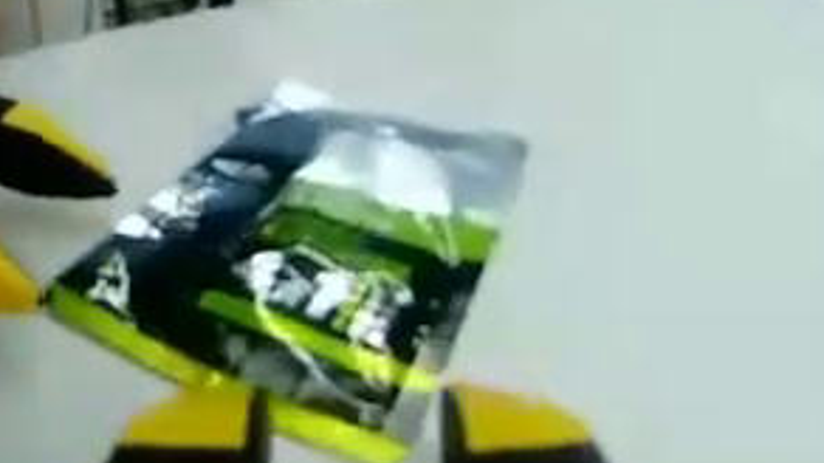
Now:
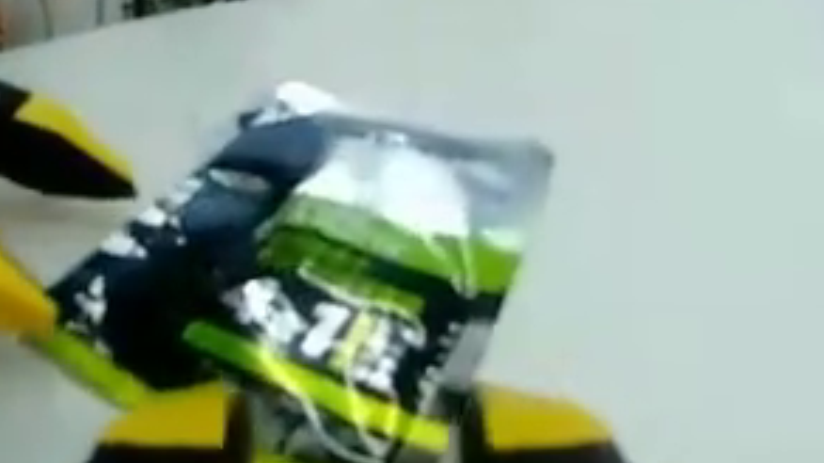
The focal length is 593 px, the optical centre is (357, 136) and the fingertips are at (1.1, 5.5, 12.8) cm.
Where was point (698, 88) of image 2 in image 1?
[668, 87]
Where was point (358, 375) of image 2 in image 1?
[357, 332]
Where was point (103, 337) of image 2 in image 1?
[127, 307]
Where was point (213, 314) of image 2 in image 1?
[224, 285]
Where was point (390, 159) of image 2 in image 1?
[380, 149]
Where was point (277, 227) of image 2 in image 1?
[279, 208]
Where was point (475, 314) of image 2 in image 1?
[458, 281]
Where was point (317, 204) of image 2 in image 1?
[314, 188]
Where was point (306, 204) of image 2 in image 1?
[304, 188]
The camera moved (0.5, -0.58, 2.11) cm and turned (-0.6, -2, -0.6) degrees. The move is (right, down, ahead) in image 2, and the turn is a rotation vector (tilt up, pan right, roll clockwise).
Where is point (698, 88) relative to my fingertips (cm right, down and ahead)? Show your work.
Match in image 1: (668, 87)
Lens distortion: too large to triangulate
Estimated depth ≈ 28.8 cm
Right of the camera ≈ 18.8 cm
Down from the camera ≈ -2.6 cm
Offset = (right, down, depth) − fingertips = (18.8, -2.6, 28.8) − (1.1, 5.5, 12.8) = (17.7, -8.1, 16.0) cm
Would the fingertips close on that exact spot? no
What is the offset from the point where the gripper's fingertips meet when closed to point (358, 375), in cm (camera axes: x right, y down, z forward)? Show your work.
Match in image 1: (357, 332)
Lens distortion: too large to triangulate
Estimated depth ≈ 13.8 cm
Right of the camera ≈ 0.0 cm
Down from the camera ≈ 5.9 cm
Offset = (right, down, depth) − fingertips = (0.0, 5.9, 13.8) − (1.1, 5.5, 12.8) = (-1.1, 0.4, 1.0) cm
Would the fingertips close on that exact spot? maybe
